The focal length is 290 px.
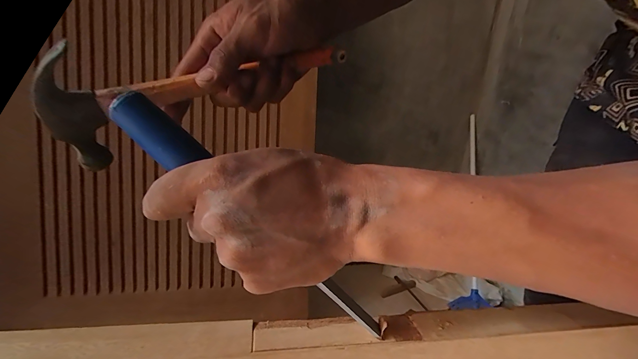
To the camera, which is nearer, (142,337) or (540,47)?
(142,337)

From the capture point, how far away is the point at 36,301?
2.164 ft

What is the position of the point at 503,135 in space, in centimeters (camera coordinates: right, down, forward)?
(73.5, -17.7, 115.5)

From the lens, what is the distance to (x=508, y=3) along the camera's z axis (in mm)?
1113

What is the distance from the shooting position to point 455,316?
0.242 meters

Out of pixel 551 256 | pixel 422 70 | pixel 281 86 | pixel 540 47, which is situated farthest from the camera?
pixel 422 70

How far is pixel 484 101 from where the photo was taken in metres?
1.274

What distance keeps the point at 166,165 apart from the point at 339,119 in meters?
0.950

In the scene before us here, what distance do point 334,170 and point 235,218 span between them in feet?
0.214

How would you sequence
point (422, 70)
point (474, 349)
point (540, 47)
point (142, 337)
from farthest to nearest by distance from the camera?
point (422, 70)
point (540, 47)
point (474, 349)
point (142, 337)

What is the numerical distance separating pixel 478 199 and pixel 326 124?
0.997m

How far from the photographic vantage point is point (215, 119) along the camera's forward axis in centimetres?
27.8

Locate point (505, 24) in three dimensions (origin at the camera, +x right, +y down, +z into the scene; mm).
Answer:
(730, -607, 1133)

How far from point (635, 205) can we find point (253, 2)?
0.270 m

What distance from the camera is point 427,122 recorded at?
129.1 cm

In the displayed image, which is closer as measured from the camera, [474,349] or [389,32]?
[474,349]

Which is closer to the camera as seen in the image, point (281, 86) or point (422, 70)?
point (281, 86)

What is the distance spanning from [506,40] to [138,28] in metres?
1.342

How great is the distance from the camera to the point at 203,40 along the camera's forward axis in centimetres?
25.1

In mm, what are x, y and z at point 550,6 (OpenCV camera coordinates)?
(777, -581, 972)

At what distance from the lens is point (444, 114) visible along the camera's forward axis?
4.238 feet

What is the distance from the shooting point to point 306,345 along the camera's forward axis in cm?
19.9

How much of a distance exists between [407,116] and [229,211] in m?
1.229
